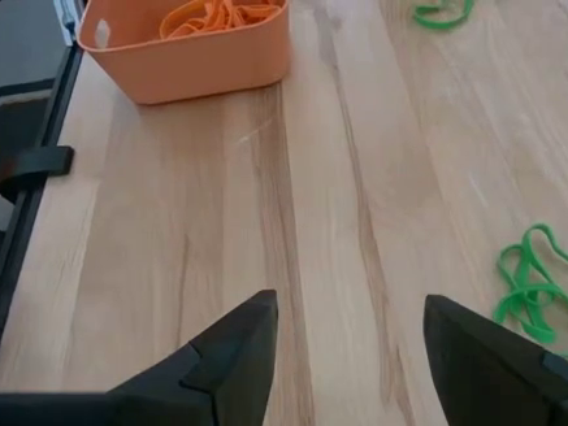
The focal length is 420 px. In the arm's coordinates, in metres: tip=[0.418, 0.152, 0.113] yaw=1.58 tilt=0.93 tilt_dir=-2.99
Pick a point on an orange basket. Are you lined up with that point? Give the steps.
Orange basket: pixel (164, 70)
Spot straight below the gripper: (381, 397)
Offset right in the image ≈ -0.134 m
Offset up in the image ≈ 0.219 m
Image right, in the arm's axes = (cos(yaw), sin(yaw)) = (cos(1.58), sin(1.58)) = (-0.009, 1.000)
Image up, in the arm's axes = (-sin(yaw), cos(yaw)) = (-1.000, -0.009)
Move = offset right × image right + offset up × image up = -0.134 × (-0.009, 1.000) + 0.219 × (-1.000, -0.009) = (-0.218, -0.136) m
New position = tip + move = (0.418, 0.152) + (-0.218, -0.136) = (0.200, 0.016) m
Distance to move = √((-0.218)² + (-0.136)²) = 0.257 m
Lined up (within 0.02 m)? 0.257 ≥ 0.02, so no
